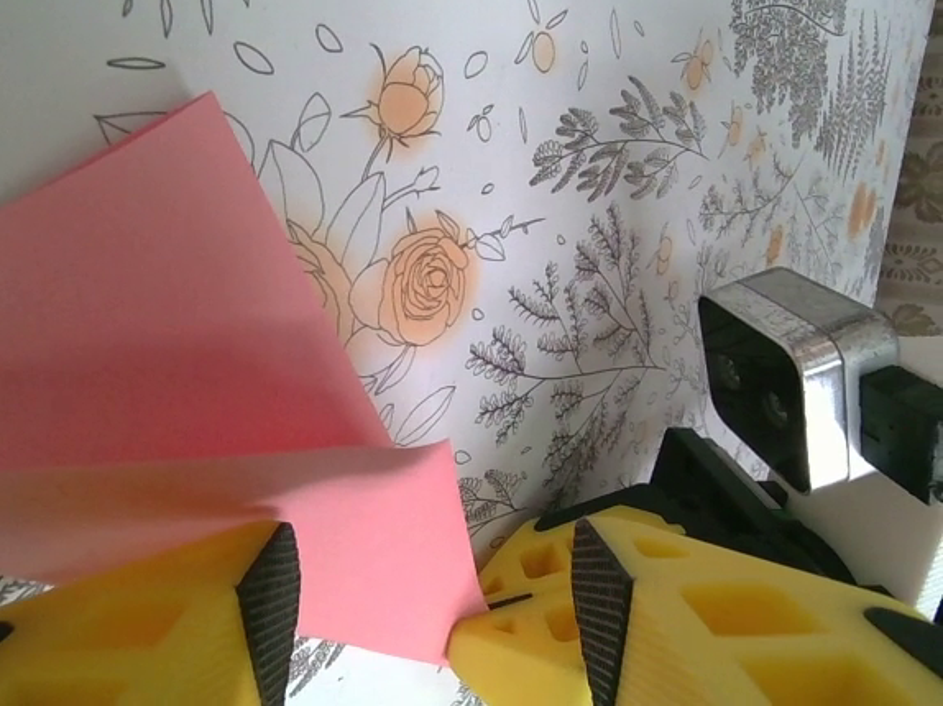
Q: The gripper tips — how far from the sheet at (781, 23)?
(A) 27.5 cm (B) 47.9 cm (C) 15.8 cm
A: (A)
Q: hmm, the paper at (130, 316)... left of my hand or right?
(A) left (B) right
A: (A)
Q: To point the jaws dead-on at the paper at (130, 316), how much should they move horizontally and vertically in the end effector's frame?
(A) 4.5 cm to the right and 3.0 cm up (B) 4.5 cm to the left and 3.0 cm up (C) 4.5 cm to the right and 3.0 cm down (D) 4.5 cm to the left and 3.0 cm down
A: (B)
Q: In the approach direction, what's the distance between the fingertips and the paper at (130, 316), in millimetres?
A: 15 mm.
